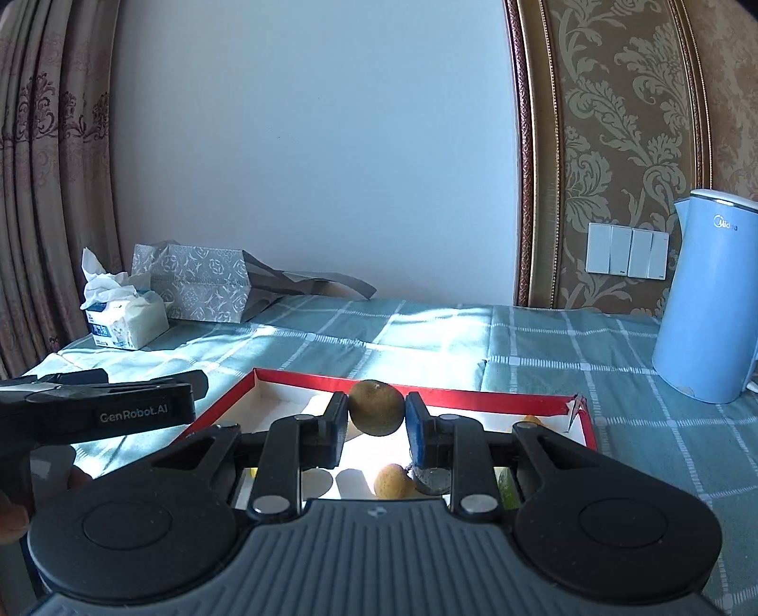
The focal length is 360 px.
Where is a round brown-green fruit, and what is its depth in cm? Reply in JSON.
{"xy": [377, 408], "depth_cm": 12.9}
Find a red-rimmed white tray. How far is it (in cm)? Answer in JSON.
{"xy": [308, 379], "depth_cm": 33.7}
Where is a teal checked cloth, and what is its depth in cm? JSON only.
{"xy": [545, 341], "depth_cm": 44.1}
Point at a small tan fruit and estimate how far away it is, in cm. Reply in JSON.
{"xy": [393, 482], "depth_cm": 21.3}
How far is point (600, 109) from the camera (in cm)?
44.6
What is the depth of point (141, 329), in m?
0.479
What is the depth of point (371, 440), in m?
0.287
